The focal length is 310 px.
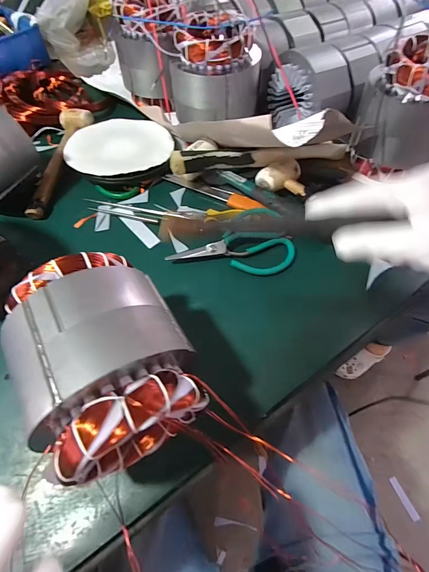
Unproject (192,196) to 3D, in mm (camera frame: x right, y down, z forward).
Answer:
(-39, -158, 549)

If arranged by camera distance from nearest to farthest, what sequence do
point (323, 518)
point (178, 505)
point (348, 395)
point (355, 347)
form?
1. point (355, 347)
2. point (323, 518)
3. point (178, 505)
4. point (348, 395)

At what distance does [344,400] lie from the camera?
110.8cm

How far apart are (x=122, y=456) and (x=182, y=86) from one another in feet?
1.883

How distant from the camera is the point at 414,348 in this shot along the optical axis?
118.2 centimetres

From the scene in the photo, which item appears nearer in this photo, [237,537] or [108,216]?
[108,216]

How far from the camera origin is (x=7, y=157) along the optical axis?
473 mm

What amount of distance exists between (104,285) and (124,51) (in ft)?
1.833

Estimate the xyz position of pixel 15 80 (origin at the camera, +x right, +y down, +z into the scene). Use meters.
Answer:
(-0.428, -0.445, 0.666)

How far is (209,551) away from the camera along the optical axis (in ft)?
2.965

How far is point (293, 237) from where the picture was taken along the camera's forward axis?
485 mm

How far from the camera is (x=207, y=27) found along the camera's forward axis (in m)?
0.526

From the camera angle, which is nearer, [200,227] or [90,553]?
[90,553]

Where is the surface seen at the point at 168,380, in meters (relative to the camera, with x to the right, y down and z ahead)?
(-0.038, 0.077, 0.262)

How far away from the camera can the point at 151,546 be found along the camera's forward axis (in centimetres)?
48.7

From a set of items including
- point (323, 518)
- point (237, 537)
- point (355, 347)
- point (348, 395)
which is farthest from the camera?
point (348, 395)

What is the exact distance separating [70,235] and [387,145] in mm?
540

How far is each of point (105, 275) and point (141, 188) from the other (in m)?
0.308

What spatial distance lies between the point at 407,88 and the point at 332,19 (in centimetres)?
33.9

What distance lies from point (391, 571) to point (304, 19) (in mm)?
944

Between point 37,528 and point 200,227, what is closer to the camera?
point 37,528

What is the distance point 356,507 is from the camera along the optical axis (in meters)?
0.478

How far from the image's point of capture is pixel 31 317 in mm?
269
